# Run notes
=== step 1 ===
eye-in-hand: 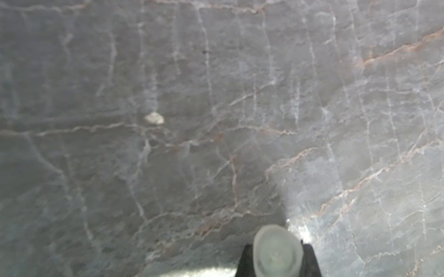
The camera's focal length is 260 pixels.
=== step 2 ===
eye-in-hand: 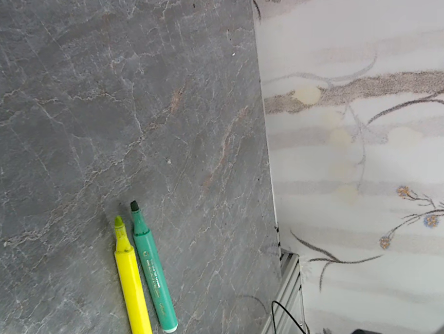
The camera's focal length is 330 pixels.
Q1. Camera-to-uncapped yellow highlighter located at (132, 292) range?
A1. approx. 0.247 metres

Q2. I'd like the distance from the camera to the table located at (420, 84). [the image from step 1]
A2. approx. 0.096 metres

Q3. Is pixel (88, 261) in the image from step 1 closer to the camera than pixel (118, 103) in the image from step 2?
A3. yes

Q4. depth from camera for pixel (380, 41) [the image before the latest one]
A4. approx. 0.088 metres

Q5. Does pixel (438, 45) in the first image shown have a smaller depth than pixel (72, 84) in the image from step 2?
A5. yes

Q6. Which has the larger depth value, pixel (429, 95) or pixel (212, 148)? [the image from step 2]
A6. pixel (429, 95)

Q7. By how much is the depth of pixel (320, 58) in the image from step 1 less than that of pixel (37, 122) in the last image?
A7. 0.106 metres

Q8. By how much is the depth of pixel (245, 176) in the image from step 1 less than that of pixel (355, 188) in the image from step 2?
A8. 0.528 metres

